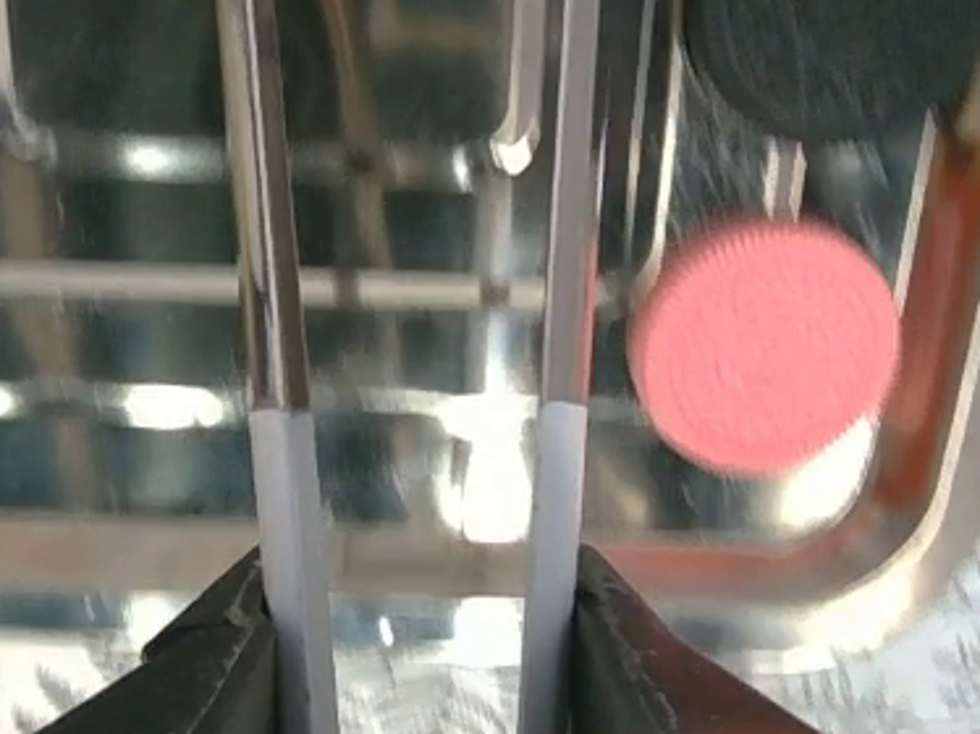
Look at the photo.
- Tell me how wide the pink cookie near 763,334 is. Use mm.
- It's about 44 millimetres across.
